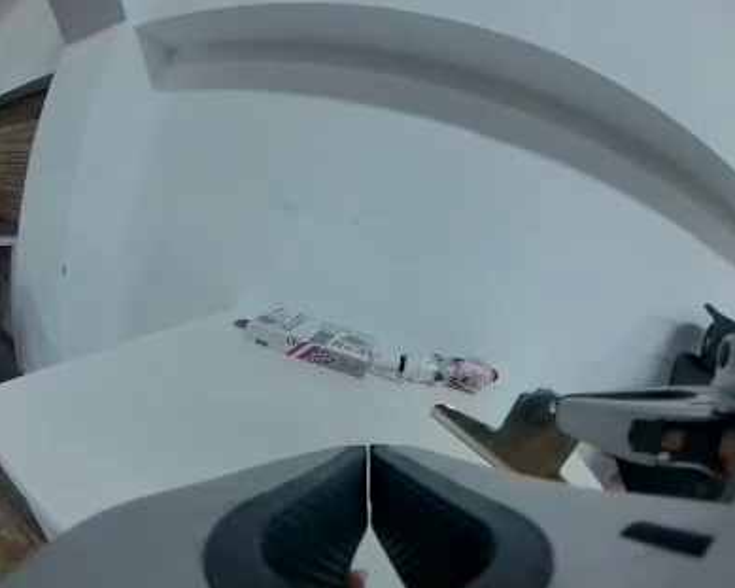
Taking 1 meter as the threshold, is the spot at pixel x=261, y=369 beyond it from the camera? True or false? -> False
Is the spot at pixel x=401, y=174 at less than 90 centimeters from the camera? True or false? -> True
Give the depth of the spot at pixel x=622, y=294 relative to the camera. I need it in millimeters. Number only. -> 590
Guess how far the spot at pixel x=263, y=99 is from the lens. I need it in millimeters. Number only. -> 648
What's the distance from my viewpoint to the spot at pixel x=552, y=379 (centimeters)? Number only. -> 64.1
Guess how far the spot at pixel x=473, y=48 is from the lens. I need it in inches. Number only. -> 19.2
